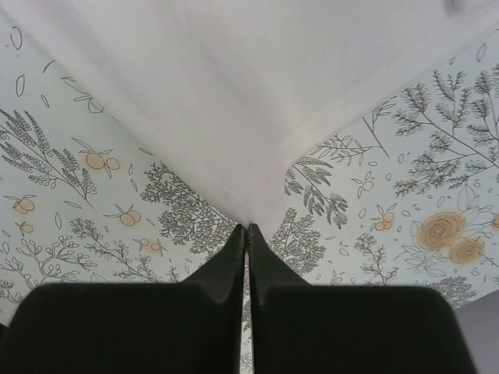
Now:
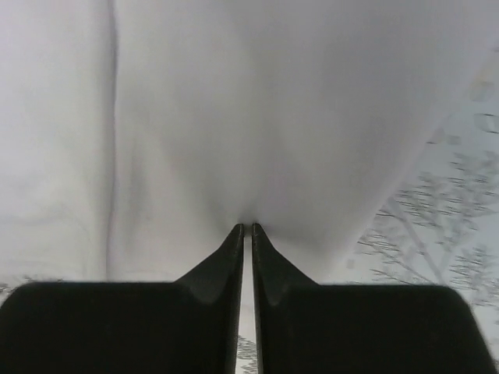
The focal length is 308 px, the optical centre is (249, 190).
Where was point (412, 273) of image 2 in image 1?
[310, 83]
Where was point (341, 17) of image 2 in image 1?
out of view
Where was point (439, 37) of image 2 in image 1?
out of view
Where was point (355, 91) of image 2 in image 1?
out of view
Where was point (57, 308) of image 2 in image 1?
on the gripper
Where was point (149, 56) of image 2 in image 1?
out of view
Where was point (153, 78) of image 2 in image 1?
out of view
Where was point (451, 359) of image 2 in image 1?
on the gripper
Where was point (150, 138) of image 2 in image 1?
out of view
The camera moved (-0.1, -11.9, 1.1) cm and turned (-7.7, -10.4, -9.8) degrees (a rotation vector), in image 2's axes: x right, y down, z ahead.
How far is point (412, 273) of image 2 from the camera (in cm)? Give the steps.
In image 1: (310, 83)
Lens distortion: small
Corrected for the turn = (310, 83) rotated by (7.7, 10.4, 9.8) degrees = (400, 44)
Parallax in y = 44 - 273 = -229 px
Pixels from centre = 44 - 190 = -146 px
Depth = (focal length * move down - pixels from centre * move ahead) / parallax = (308 * (-11.9) - (-146) * 1.1) / (-229) = (-3665.2 - (-160.6)) / (-229) = -3504.6 / (-229) = 15.3 cm
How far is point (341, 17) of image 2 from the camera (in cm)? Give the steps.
In image 1: out of view, so can't triangulate
Estimated depth: about 10.0 cm
